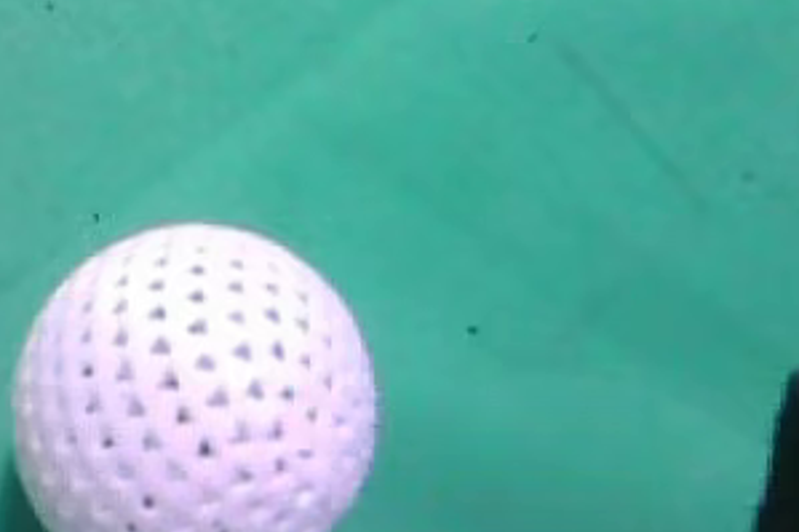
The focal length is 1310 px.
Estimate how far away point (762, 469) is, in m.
0.172
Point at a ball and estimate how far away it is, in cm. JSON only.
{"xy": [196, 391], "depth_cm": 13.0}
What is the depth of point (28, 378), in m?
0.140
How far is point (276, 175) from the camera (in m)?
0.174
